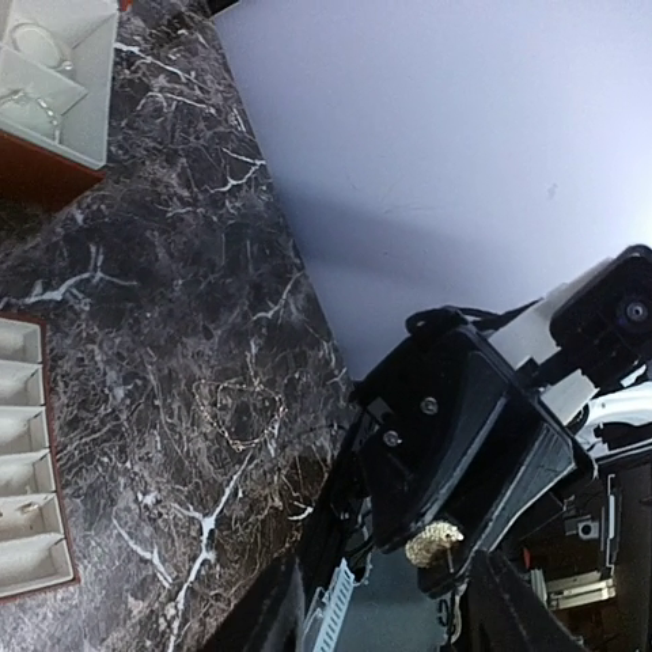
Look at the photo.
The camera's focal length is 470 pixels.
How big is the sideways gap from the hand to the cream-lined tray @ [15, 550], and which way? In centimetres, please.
left 19.3 cm

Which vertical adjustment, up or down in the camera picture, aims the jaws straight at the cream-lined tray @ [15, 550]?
down

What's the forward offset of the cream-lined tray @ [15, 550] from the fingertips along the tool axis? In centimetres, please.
4.8 cm

